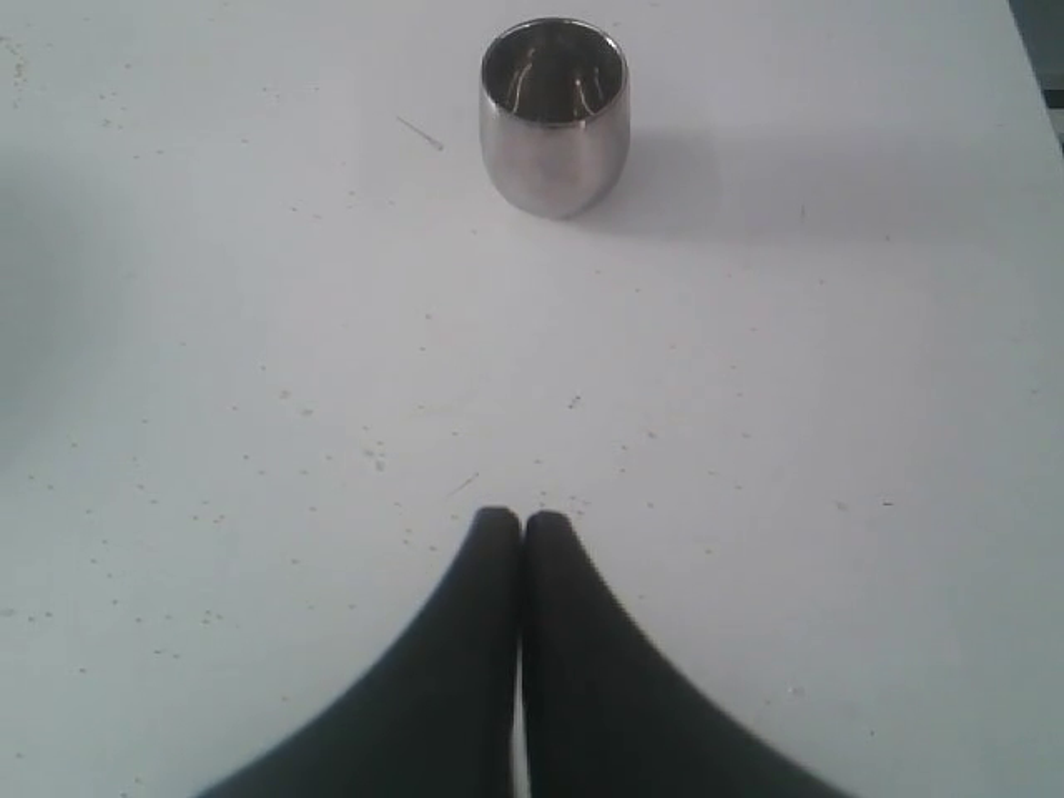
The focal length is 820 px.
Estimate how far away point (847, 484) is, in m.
0.356
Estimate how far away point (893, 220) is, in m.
0.417
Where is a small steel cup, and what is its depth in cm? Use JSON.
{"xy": [562, 100], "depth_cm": 42.9}
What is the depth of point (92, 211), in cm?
45.4
